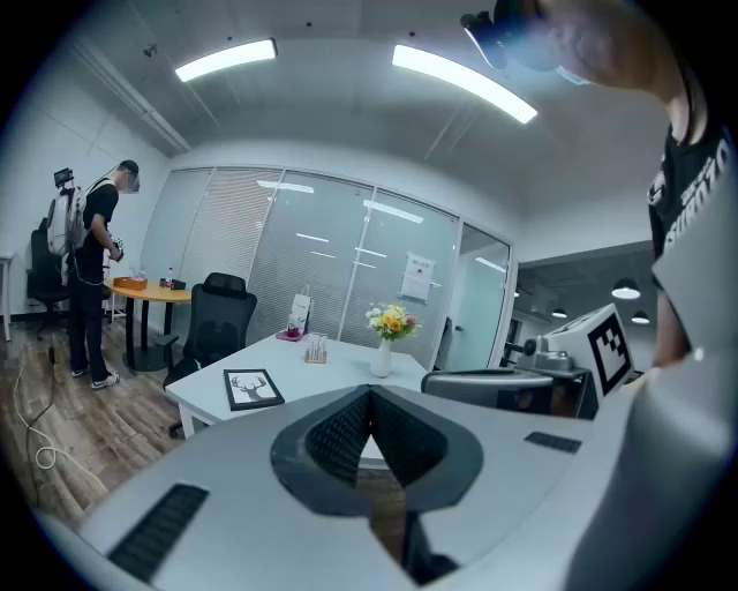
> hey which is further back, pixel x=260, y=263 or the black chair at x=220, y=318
Pixel x=260, y=263
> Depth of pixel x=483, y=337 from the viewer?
6.8 feet
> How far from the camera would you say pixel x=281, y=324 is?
5.7 feet
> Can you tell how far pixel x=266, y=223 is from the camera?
5.7 feet
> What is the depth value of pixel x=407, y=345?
6.0 feet
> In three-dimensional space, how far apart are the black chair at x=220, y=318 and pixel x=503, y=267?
10.9 feet
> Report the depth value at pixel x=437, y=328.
6.2 feet
